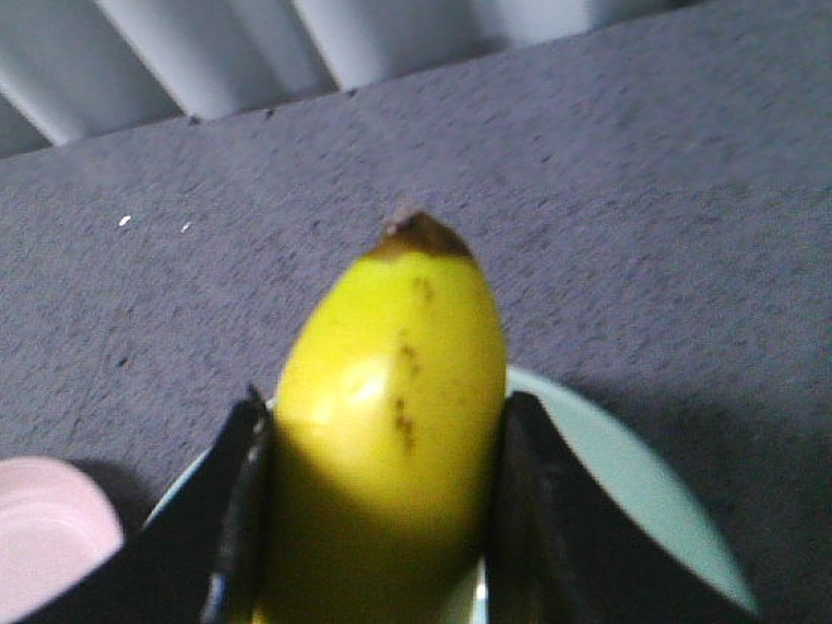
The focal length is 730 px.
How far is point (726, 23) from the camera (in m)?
0.395
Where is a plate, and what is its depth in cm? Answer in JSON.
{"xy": [9, 534], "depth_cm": 38.0}
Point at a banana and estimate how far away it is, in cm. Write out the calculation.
Position in the image: (392, 376)
Edge pixels: (274, 411), (495, 435)
Apparent size = √((495 - 274)² + (435 - 411)²) = 222 px
Real size ≈ 3.0 cm
Distance from the camera = focal length · real size / apparent size = 730 · 3.0 / 222 = 9.9 cm
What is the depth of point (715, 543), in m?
0.178
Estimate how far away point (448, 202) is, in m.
0.400
